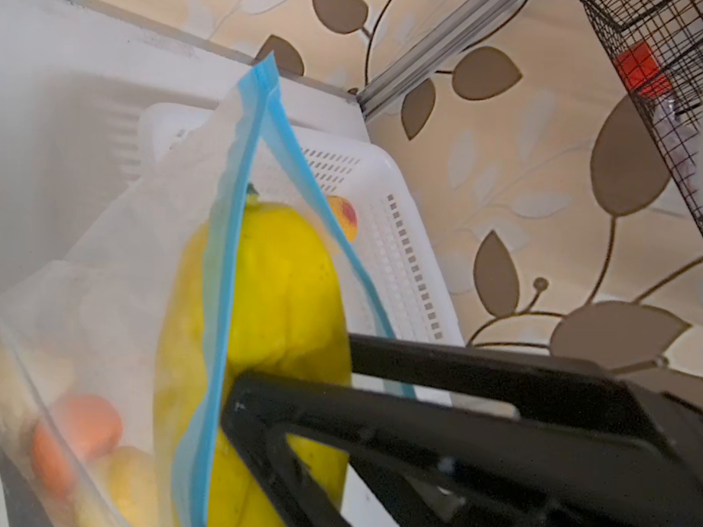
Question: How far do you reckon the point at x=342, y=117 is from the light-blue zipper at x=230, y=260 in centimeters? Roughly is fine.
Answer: 73

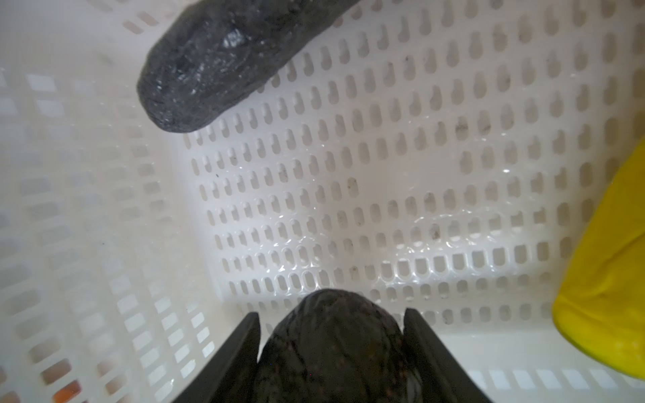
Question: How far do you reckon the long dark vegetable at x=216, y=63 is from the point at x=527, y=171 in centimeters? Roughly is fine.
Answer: 15

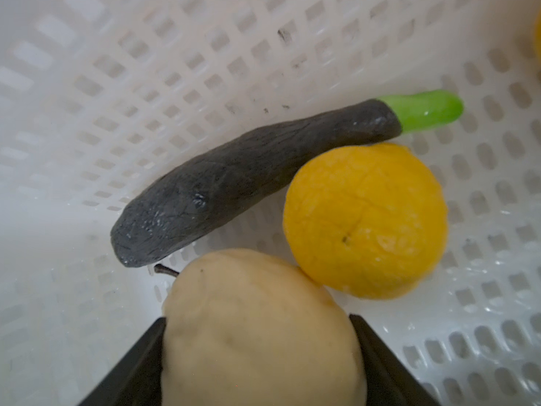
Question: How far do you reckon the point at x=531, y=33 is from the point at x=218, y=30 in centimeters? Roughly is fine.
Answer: 12

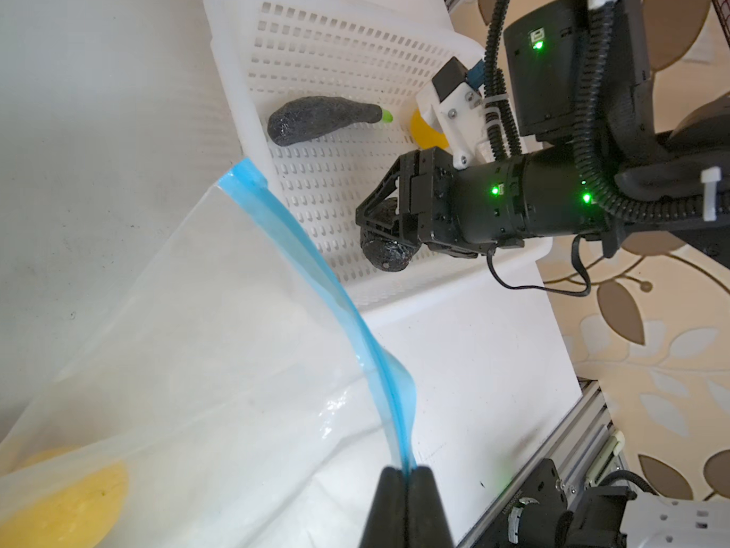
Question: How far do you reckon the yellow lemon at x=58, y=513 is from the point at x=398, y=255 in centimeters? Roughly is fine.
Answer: 26

